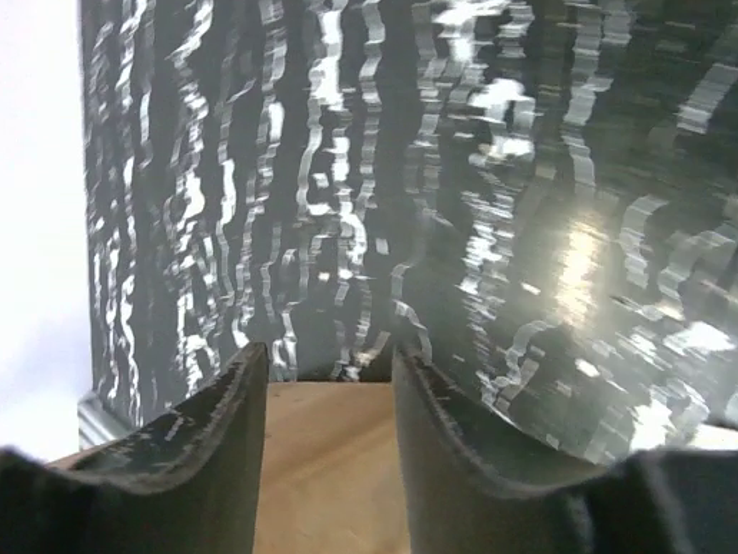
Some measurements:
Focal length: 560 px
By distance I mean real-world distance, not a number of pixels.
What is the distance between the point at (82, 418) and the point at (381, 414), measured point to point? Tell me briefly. approx 600mm
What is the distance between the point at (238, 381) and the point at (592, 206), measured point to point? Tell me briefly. approx 218mm
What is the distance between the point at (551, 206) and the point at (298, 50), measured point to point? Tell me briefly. approx 213mm
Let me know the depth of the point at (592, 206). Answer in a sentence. It's about 275mm away.
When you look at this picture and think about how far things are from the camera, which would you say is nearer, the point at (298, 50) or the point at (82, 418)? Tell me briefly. Closer: the point at (298, 50)
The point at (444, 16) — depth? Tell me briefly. Around 313mm.
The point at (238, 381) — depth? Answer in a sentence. The point at (238, 381) sits about 112mm away.
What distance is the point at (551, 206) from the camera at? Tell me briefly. Depth: 288mm.
